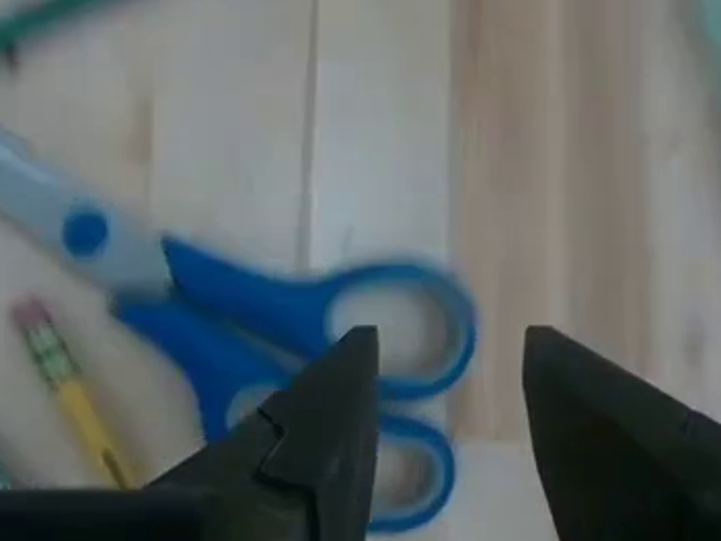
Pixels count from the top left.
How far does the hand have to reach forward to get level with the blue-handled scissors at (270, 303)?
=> 5.9 centimetres.
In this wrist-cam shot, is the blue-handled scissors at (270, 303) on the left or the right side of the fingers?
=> Left.
